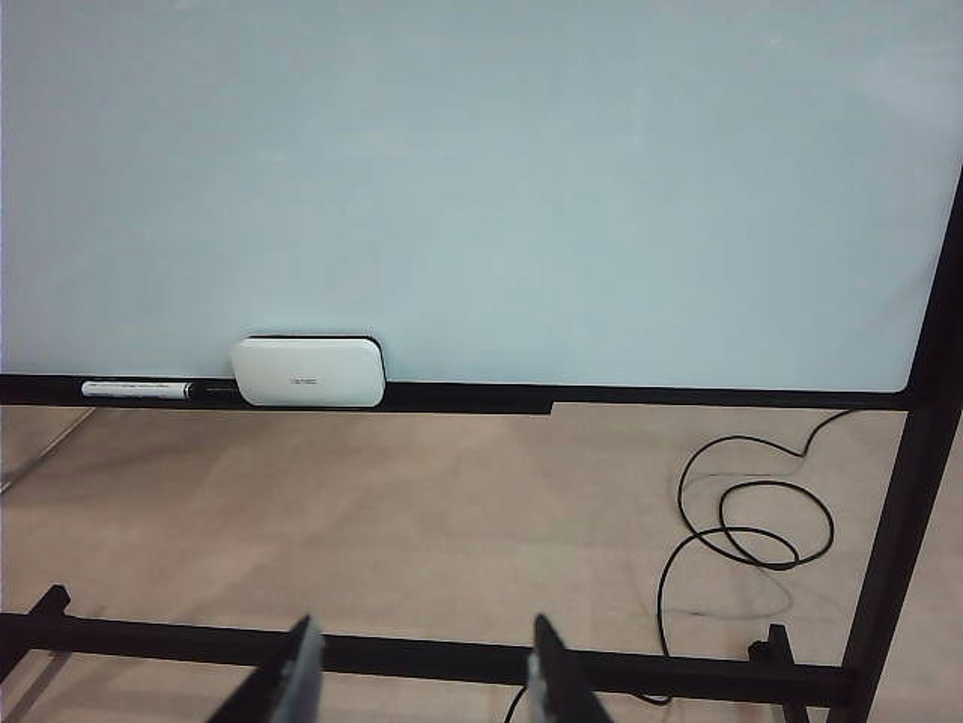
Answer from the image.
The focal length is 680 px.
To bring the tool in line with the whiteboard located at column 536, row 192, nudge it right.
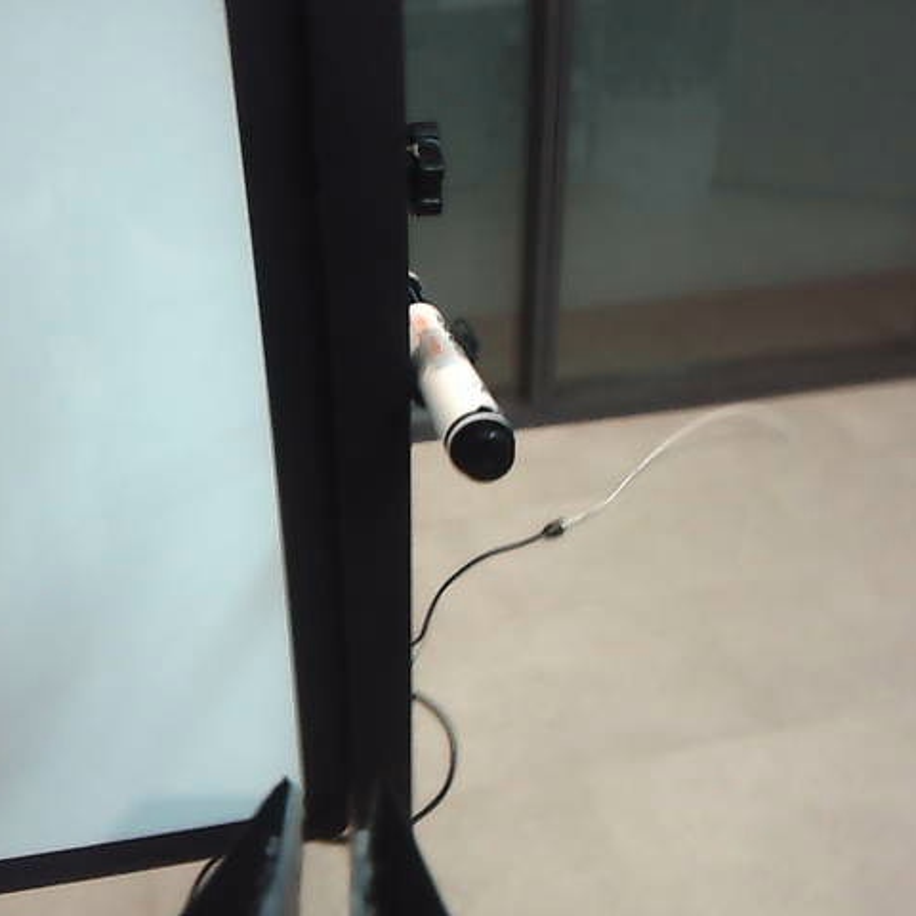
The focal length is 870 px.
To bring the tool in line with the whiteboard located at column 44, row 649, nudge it left.
